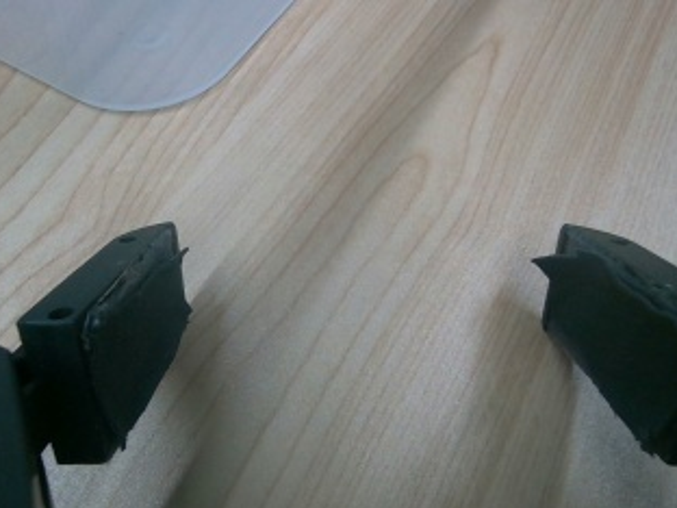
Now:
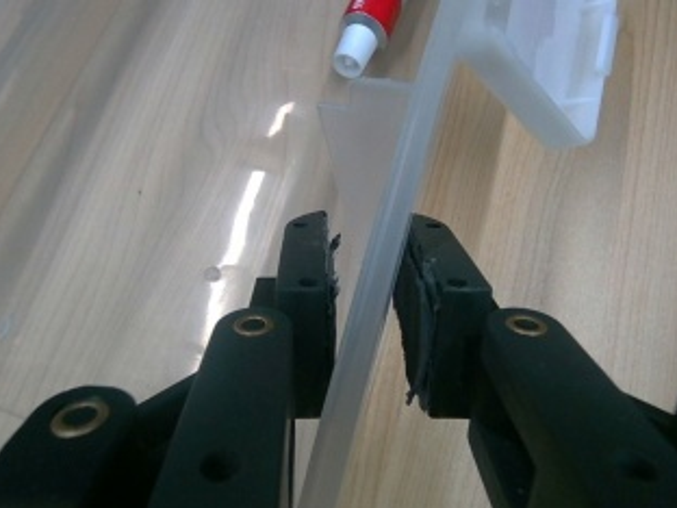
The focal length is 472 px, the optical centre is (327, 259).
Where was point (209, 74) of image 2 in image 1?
out of view
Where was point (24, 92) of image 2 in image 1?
out of view
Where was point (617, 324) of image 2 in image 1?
[557, 30]
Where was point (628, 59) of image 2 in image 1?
out of view
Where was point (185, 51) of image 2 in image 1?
out of view
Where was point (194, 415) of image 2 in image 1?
on the gripper
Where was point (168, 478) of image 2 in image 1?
on the gripper
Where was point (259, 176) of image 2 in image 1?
out of view
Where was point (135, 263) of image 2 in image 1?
out of view
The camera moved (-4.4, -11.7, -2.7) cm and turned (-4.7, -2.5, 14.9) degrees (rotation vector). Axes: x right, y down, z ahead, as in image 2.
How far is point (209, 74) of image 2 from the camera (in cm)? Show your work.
In image 1: out of view, so can't triangulate
Estimated depth ≈ 21.6 cm
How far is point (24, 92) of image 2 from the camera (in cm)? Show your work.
In image 1: out of view, so can't triangulate
Estimated depth ≈ 22.7 cm
